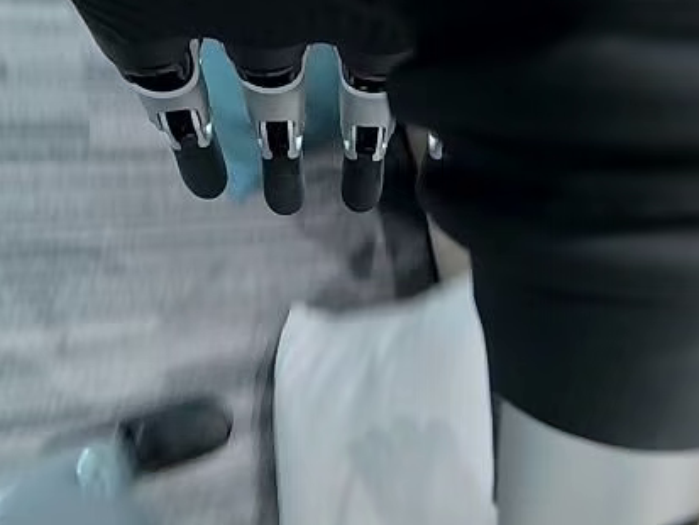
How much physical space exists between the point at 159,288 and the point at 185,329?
0.198 feet

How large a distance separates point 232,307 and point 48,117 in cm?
34.0

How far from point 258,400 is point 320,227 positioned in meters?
0.260

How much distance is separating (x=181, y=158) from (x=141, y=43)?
0.082m

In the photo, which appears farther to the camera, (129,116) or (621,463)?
(129,116)

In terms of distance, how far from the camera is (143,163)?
0.700m

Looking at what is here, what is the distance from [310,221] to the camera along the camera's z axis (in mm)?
748

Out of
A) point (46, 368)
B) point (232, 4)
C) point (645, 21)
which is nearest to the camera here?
point (645, 21)

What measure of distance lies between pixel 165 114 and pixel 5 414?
0.538 m

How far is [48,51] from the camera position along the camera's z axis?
725 millimetres

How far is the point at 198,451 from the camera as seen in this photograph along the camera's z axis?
569 mm

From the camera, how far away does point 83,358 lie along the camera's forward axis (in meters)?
0.580

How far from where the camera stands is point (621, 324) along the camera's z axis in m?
0.057

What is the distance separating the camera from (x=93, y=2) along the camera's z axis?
0.085 m

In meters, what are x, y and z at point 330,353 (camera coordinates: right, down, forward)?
(-0.024, 0.114, 0.656)

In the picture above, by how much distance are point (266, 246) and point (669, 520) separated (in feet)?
2.176

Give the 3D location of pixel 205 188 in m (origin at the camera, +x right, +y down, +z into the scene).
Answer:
(-0.052, -0.026, 0.192)

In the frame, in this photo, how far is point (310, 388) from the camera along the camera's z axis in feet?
2.065

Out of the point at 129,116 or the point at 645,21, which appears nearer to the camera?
the point at 645,21

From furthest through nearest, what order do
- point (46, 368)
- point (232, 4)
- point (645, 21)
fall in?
1. point (46, 368)
2. point (232, 4)
3. point (645, 21)

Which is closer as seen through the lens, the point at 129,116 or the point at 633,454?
the point at 633,454

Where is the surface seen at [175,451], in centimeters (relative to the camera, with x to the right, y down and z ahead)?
(-19.4, 20.9, 55.8)

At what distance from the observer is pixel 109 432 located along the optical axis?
21.87 inches
